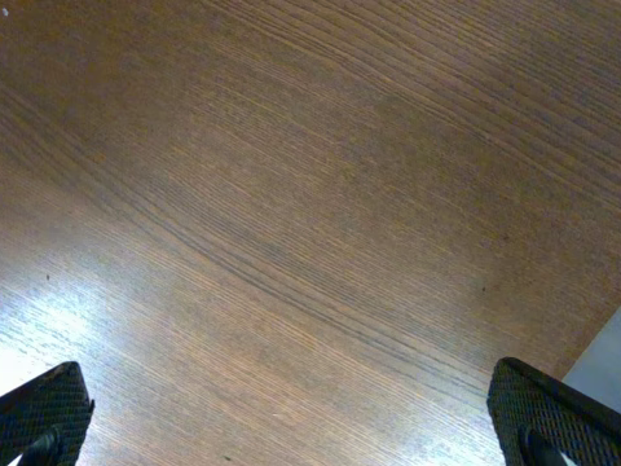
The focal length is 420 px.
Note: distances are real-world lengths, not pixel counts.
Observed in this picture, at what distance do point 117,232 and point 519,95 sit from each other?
0.299m

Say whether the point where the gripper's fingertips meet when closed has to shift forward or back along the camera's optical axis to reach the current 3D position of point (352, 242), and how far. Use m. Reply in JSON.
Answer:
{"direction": "forward", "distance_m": 0.204}

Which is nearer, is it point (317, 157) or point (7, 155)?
point (317, 157)

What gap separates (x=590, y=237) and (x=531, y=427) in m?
0.246

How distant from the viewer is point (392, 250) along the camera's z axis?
0.973 ft

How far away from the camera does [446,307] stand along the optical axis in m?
0.299

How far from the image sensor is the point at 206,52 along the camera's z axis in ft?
0.949

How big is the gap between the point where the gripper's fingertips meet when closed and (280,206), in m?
0.213

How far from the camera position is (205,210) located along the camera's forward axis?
307 mm

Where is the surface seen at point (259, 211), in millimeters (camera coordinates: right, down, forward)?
(-37, -15, 303)

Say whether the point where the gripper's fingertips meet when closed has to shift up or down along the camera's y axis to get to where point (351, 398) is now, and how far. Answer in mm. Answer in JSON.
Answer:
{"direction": "down", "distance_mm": 91}

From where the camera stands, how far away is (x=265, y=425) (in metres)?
0.330

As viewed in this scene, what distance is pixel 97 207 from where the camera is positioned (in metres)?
0.317

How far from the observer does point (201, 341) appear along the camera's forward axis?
0.325m

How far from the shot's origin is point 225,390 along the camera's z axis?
329mm

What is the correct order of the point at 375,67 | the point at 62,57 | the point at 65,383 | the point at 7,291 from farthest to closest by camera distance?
the point at 7,291, the point at 62,57, the point at 375,67, the point at 65,383

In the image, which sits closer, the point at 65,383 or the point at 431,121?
the point at 65,383

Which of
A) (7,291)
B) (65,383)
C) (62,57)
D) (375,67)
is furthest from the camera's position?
(7,291)

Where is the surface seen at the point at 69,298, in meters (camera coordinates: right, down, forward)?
(-0.196, 0.053, 0.332)

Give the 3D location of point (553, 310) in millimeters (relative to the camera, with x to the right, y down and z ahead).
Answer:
(165, 53, 291)

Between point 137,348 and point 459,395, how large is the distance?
250mm

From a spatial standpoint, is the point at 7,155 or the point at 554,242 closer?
the point at 554,242

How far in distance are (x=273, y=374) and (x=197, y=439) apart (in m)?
0.090

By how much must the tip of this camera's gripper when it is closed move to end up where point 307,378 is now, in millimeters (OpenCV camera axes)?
(2, 77, 225)

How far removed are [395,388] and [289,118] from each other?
21.1cm

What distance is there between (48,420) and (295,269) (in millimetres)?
233

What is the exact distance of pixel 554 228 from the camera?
0.282m
